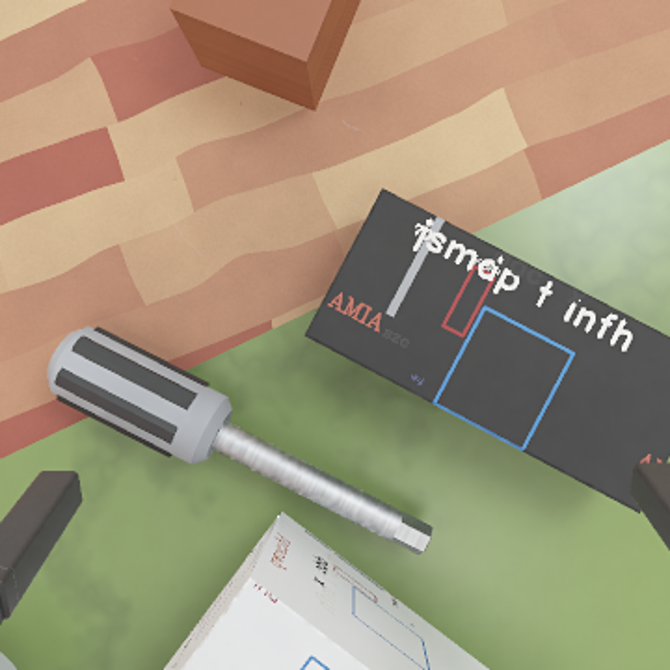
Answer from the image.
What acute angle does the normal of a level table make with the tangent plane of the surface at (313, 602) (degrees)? 0 deg
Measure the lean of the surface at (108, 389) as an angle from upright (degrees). 82 deg
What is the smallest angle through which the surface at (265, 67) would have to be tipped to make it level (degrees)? 90 deg
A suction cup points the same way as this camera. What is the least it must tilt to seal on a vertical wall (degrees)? 88 deg
